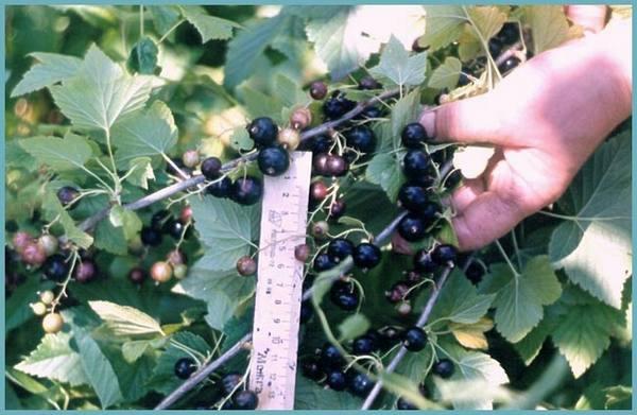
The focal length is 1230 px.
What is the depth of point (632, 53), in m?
0.689
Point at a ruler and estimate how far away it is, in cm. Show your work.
Pixel: (279, 286)
Opposite edges: (269, 409), (294, 152)
Size in the image = √((294 - 269)² + (409 - 152)²) = 258 px
Physical size ≈ 14.0 cm
Distance from the camera = focal length · physical size / size in the image = 1230 · 14.0 / 258 = 66.7 cm
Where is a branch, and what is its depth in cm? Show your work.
Pixel: (234, 162)
Opposite edges: (65, 239), (396, 92)
Size in the image = √((396 - 65)² + (239 - 92)²) = 362 px
Physical size ≈ 20.0 cm
Distance from the camera = focal length · physical size / size in the image = 1230 · 20.0 / 362 = 68.0 cm
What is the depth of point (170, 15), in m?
0.768
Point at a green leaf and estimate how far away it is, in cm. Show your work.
Pixel: (598, 223)
Opposite edges: (591, 293), (610, 140)
Size in the image = √((610 - 591)² + (293 - 140)²) = 154 px
Physical size ≈ 9.0 cm
Distance from the camera = focal length · physical size / size in the image = 1230 · 9.0 / 154 = 71.9 cm
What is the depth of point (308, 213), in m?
0.683
